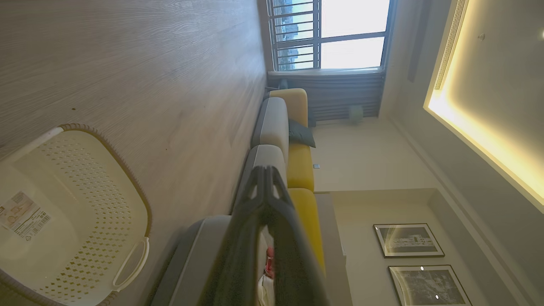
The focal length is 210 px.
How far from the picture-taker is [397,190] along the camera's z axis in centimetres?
274.1

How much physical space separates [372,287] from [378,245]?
51.7 cm

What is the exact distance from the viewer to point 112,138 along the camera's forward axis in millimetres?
565

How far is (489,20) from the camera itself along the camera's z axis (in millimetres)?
2301

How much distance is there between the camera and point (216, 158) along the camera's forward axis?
4.269 ft

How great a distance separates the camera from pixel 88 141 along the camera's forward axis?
0.366m

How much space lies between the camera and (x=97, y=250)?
0.439m

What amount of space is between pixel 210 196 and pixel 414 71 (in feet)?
13.464

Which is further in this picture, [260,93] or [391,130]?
[391,130]

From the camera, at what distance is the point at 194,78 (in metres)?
1.053

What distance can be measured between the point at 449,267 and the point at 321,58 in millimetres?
3847

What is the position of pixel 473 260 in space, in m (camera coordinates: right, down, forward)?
(2.314, 1.306, 2.211)

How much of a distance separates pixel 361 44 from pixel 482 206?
3.308 metres

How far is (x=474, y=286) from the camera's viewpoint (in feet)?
6.982

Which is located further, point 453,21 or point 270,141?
point 453,21

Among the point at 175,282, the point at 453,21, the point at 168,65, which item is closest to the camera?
the point at 175,282

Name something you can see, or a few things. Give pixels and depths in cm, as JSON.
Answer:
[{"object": "basket", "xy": [63, 213], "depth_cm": 41.9}]

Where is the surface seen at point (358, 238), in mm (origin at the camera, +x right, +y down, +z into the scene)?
(1133, 1189, 2626)
